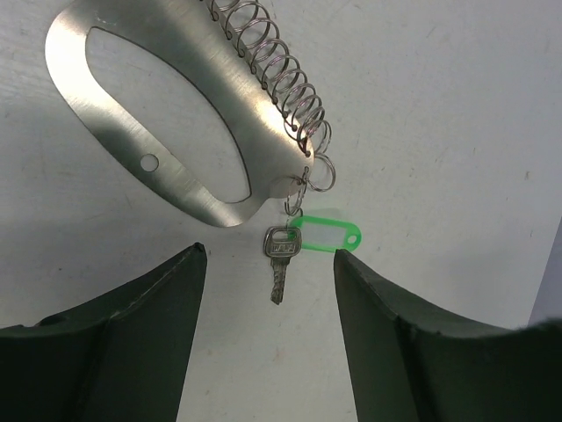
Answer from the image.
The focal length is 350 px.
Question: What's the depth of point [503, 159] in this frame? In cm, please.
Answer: Somewhere near 37.3 cm.

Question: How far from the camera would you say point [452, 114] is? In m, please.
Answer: Its depth is about 0.298 m.

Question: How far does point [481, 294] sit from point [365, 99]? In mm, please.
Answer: 316 mm or so.

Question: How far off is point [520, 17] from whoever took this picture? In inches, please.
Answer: About 12.9 in.

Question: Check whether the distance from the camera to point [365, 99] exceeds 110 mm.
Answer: Yes.

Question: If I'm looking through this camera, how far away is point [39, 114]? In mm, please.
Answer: The camera is 134 mm from point [39, 114].

